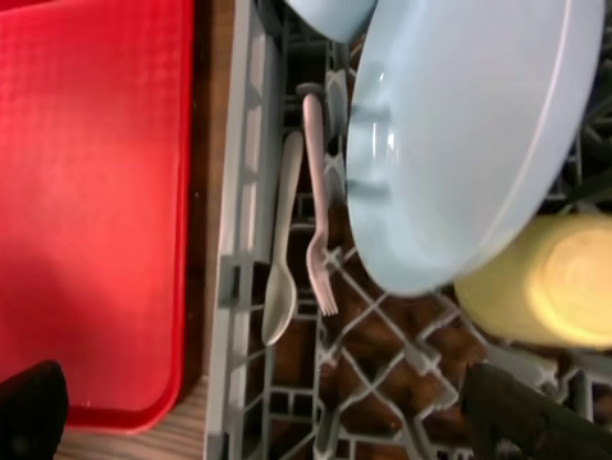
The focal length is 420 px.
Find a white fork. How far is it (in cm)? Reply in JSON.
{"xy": [319, 190], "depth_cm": 30.5}
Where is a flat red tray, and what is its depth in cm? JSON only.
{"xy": [50, 192], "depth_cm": 38.3}
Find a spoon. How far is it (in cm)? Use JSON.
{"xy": [281, 277], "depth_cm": 28.8}
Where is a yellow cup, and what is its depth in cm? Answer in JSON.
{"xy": [569, 282], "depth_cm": 17.4}
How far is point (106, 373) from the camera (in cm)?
34.4
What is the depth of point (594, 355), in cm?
25.4
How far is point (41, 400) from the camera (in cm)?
8.4
